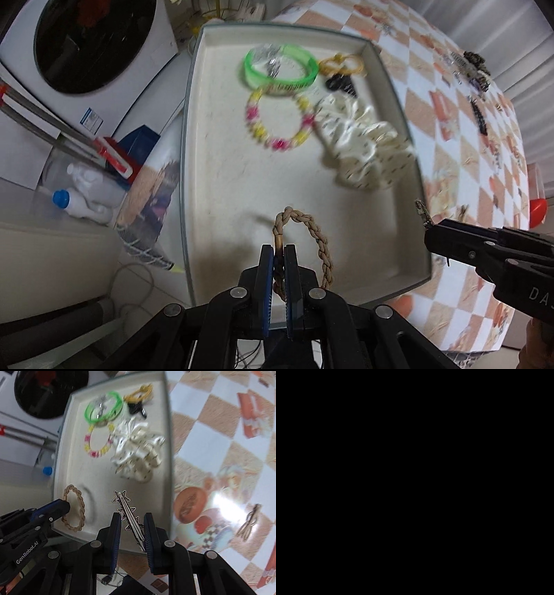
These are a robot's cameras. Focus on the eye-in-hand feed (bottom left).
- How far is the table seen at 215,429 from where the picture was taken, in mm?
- 176 mm.
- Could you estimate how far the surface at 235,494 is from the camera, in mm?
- 158 mm.
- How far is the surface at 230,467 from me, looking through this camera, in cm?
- 16.4 cm.
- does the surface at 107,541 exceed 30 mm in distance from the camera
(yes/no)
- Yes.
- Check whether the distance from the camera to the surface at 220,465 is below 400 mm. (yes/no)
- Yes.
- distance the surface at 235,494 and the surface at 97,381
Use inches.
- 41.9 in.
